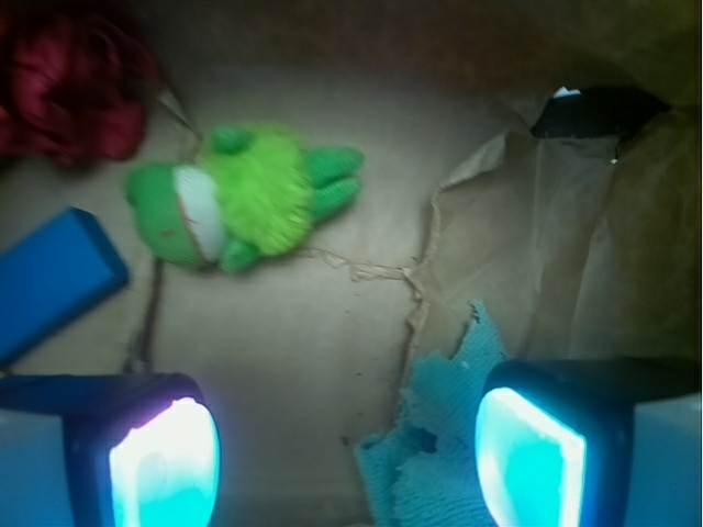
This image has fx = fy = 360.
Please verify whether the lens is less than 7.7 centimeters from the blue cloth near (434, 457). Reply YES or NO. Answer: NO.
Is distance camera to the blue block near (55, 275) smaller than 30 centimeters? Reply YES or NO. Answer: YES.
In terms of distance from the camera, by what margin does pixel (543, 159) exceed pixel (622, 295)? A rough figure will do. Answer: About 4 centimeters.
